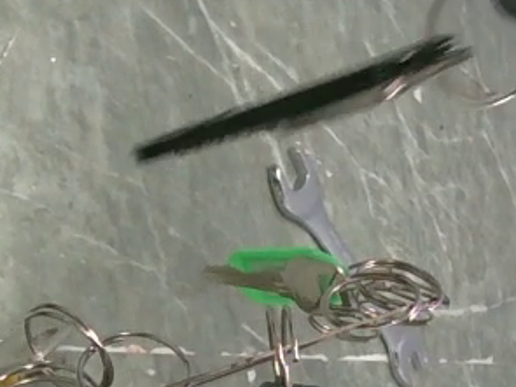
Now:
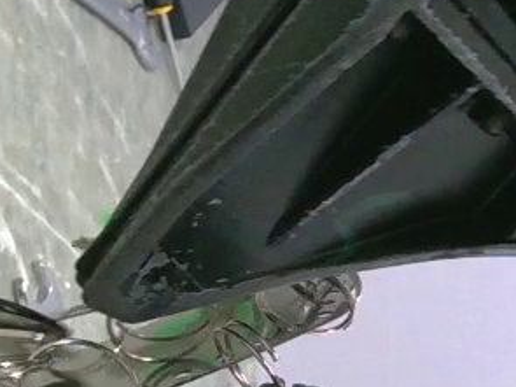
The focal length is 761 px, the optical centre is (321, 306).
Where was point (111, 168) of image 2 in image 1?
[377, 50]
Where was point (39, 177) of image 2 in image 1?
[294, 59]
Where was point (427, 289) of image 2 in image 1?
out of view
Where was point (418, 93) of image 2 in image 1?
moved
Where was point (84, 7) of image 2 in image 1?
out of view
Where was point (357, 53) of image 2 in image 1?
out of view
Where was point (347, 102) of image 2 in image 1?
out of view
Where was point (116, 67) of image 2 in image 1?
out of view
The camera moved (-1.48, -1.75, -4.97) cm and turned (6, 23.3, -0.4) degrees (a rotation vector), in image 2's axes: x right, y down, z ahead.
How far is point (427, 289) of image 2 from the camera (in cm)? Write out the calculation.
In image 1: out of view, so can't triangulate
Depth ≈ 78.8 cm
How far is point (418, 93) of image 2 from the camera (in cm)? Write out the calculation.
In image 1: it moved, so can't triangulate
Depth ≈ 13.2 cm
